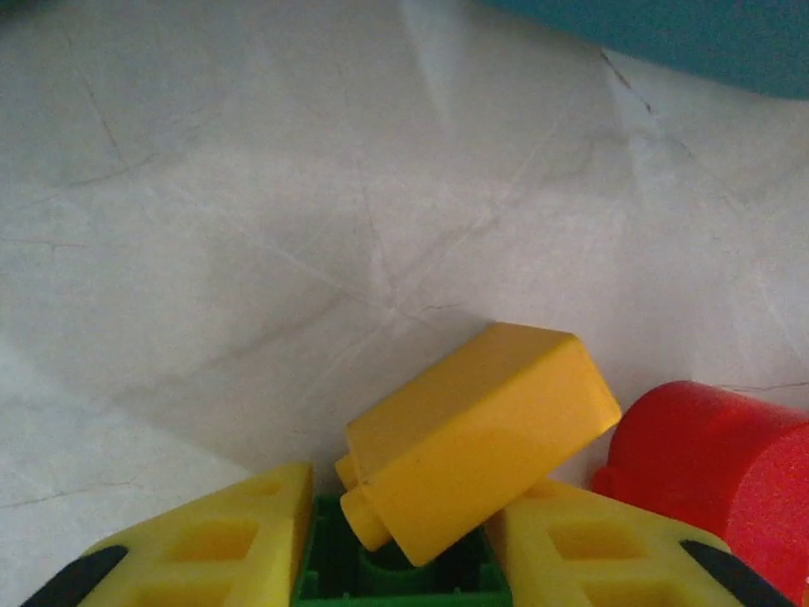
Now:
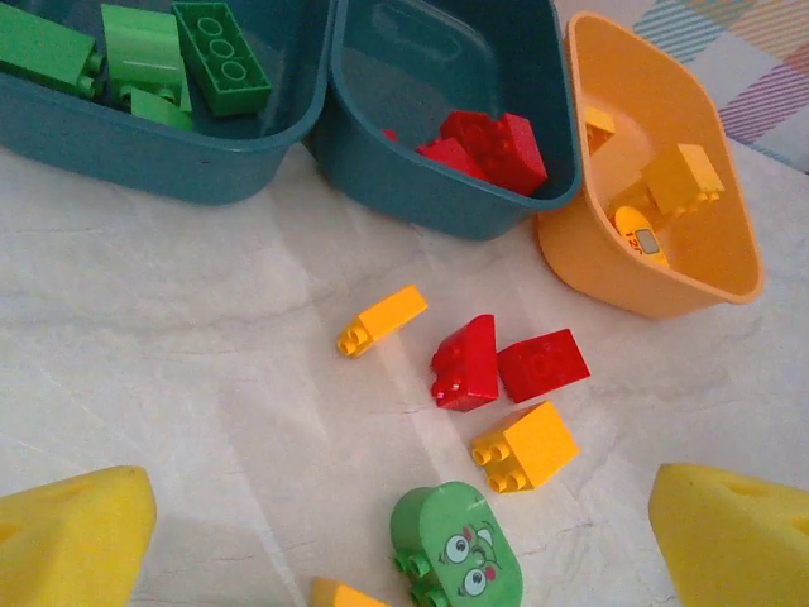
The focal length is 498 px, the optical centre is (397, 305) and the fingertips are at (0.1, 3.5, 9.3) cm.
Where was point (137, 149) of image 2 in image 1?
out of view
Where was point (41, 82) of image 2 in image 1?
out of view
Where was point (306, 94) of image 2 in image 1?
out of view
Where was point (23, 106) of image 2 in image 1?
out of view
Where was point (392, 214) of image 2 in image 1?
[546, 24]
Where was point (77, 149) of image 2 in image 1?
out of view
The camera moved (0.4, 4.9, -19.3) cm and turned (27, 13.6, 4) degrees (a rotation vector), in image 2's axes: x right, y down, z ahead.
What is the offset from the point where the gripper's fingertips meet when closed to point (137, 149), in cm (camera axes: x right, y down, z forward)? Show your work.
In image 1: out of view, so can't triangulate
Depth by eye ≈ 20.6 cm
Right of the camera ≈ -10.9 cm
Down from the camera ≈ -6.5 cm
Offset = (right, down, depth) − fingertips = (-10.9, -6.5, 20.6) − (0.1, 3.5, 9.3) = (-11.0, -10.0, 11.3) cm
If I closed now, would that point be between the fingertips? no
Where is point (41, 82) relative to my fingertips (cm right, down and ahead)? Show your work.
In image 1: out of view, so can't triangulate
Depth by eye ≈ 21.9 cm
Right of the camera ≈ -15.9 cm
Down from the camera ≈ -9.9 cm
Offset = (right, down, depth) − fingertips = (-15.9, -9.9, 21.9) − (0.1, 3.5, 9.3) = (-16.0, -13.4, 12.6) cm
If I closed now, would that point be between the fingertips? no
